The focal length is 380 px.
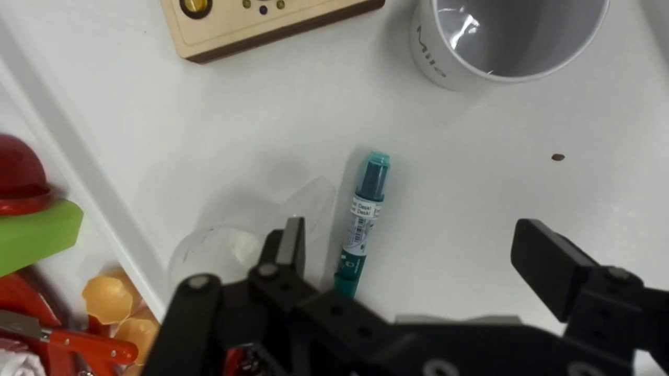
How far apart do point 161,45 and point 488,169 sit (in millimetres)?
270

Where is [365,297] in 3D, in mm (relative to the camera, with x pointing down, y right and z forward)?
(93, 26, 326)

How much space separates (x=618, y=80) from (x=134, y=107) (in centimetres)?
36.5

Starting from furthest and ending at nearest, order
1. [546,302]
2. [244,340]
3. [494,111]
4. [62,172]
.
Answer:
[62,172]
[494,111]
[546,302]
[244,340]

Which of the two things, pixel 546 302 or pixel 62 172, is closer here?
pixel 546 302

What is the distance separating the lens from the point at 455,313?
320 mm

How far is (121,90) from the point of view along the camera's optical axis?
0.309m

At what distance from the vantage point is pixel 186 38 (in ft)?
0.870

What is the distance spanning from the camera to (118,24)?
0.298m

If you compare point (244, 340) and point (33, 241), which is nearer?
point (244, 340)

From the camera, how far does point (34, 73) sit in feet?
1.011

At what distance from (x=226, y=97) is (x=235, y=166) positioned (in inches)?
2.18

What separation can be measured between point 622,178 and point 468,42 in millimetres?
154

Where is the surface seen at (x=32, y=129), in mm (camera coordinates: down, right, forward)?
(-47, -238, 302)

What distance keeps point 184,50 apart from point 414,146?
0.591ft

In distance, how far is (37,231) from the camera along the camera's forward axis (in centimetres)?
30.4

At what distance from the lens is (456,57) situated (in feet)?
0.624

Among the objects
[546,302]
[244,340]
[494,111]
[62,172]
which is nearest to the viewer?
[244,340]

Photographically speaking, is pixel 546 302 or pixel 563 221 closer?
pixel 546 302

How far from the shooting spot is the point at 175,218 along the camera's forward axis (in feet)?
1.073

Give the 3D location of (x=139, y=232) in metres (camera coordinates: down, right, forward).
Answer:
(0.038, -0.168, 0.330)

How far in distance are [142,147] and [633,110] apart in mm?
375

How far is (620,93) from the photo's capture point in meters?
0.273
